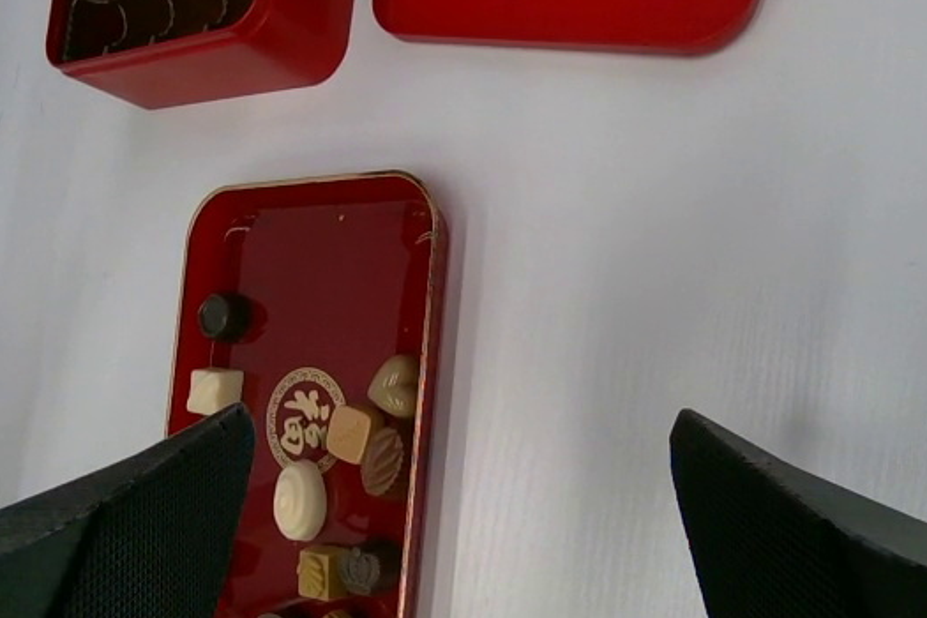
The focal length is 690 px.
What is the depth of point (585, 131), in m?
0.29
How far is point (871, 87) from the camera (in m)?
0.24
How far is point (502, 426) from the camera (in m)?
0.30
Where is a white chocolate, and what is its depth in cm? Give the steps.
Position in the image: (216, 387)
Edge pixels: (191, 389), (240, 394)
Span in the image = sqrt((240 - 191)**2 + (394 - 389)**2) = 49 px
Physical span ~ 2.7 cm
Depth = focal length * physical span / span in the image = 690 * 2.7 / 49 = 38.0 cm
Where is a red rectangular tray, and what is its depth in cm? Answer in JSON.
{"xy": [286, 43], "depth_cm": 33.7}
